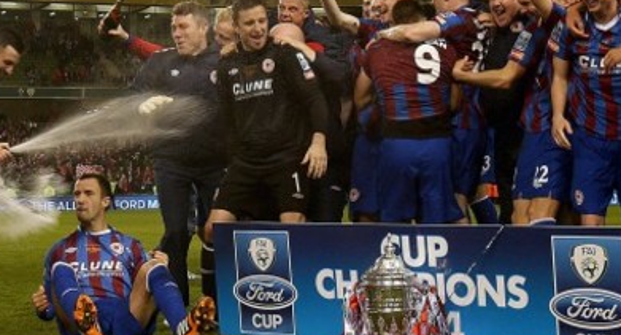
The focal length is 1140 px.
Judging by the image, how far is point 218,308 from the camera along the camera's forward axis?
705cm

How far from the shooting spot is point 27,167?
36.8m

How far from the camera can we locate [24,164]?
3687 cm

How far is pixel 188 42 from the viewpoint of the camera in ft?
26.0

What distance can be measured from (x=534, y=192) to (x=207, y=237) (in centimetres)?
223

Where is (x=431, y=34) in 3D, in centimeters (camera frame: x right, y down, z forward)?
(69, -76, 656)

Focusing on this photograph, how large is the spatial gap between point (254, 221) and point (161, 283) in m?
1.22

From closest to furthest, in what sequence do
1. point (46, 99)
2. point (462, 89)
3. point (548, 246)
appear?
point (548, 246)
point (462, 89)
point (46, 99)

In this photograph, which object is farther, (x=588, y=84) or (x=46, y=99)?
(x=46, y=99)

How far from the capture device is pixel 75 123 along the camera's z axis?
376 inches

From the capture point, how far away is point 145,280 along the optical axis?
5.95m

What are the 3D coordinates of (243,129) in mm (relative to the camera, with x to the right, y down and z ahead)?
(-412, -235, 7070)

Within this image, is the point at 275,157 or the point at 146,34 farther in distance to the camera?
the point at 146,34

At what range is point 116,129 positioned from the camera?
27.9ft

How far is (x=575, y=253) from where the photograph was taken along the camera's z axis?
5674mm

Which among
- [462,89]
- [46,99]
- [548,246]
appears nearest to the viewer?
[548,246]

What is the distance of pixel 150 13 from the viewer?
160ft

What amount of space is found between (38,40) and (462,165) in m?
40.4

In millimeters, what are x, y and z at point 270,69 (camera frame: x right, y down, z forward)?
(-241, -598, 6960)

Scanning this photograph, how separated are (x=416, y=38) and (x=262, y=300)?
1782mm

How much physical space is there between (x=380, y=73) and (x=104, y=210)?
180 cm

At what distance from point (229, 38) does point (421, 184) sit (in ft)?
6.03

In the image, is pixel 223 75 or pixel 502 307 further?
pixel 223 75
